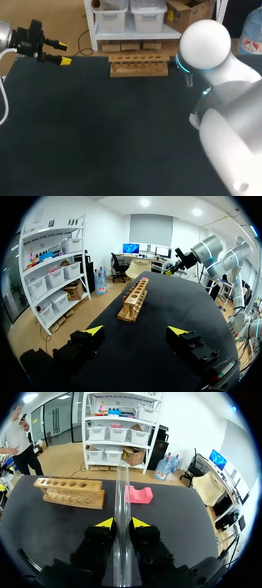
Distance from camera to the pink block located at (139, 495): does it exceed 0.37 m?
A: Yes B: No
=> B
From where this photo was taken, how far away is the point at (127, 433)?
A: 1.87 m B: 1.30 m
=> B
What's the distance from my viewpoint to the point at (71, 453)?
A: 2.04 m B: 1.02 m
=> A
